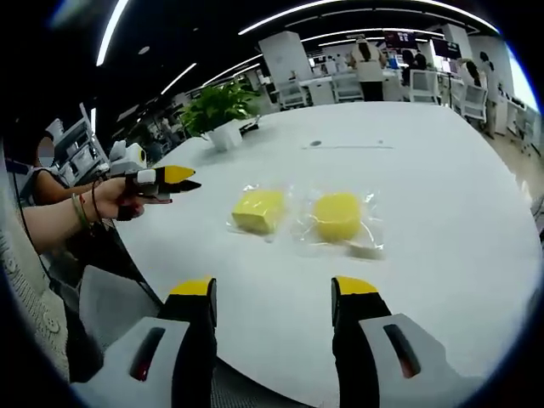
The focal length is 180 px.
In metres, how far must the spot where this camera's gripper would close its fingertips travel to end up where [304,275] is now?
0.130

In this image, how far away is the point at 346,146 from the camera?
0.485m

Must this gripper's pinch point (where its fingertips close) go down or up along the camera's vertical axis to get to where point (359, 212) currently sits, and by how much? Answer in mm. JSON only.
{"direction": "up", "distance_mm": 39}

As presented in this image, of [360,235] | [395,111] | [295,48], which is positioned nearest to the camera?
[360,235]

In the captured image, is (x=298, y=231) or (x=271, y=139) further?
(x=271, y=139)

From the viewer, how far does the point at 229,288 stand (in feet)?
0.861

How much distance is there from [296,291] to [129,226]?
0.773 m

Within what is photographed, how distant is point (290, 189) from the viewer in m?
0.414

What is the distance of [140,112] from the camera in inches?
159.11

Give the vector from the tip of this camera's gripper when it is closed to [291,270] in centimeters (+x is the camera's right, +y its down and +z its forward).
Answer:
(1.7, 5.0, 12.8)

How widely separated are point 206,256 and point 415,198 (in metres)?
0.428

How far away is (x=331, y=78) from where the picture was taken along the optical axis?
7.880 ft

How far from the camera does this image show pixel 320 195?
0.361 metres

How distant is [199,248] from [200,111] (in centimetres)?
60.1

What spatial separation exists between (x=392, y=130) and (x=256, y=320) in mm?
649

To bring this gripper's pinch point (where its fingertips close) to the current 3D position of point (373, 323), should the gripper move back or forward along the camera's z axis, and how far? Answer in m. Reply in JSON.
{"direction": "back", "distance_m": 0.077}

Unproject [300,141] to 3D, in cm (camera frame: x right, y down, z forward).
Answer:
(9.8, -21.3, 61.5)

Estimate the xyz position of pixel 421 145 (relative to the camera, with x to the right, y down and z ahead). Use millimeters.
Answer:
(424, -158, 366)

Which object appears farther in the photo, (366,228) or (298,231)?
(298,231)

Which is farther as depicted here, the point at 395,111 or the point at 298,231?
the point at 395,111

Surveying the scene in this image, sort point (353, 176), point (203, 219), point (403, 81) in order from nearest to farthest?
point (353, 176)
point (203, 219)
point (403, 81)

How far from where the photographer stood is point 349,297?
74mm

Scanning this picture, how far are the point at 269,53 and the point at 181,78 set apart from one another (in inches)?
109.84

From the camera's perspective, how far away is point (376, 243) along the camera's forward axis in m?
0.229

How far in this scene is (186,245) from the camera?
1.261 feet

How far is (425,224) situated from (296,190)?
0.919 ft

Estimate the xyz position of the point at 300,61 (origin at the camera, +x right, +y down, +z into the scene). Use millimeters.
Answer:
(794, -4045, 4019)
